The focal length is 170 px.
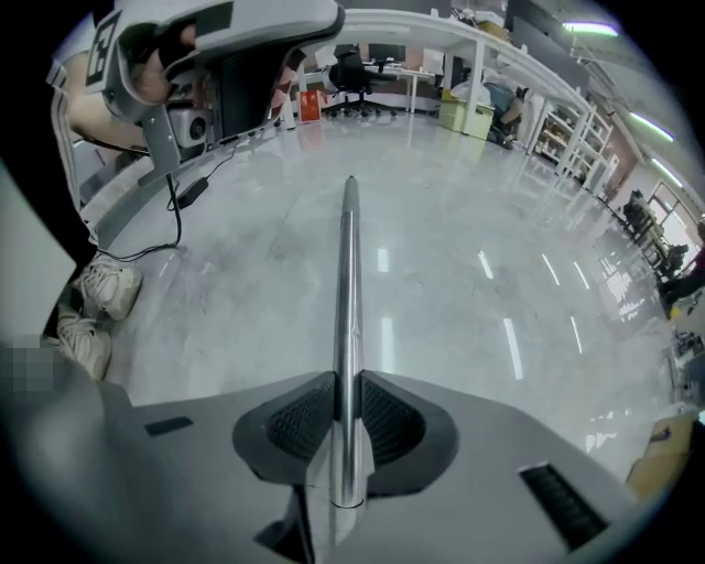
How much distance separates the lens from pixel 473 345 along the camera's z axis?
0.461ft

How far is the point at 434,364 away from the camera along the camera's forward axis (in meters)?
0.136

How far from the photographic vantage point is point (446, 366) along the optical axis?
5.27 inches

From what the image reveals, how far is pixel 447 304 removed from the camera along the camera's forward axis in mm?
165

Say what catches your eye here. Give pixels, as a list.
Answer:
- handle (348, 274)
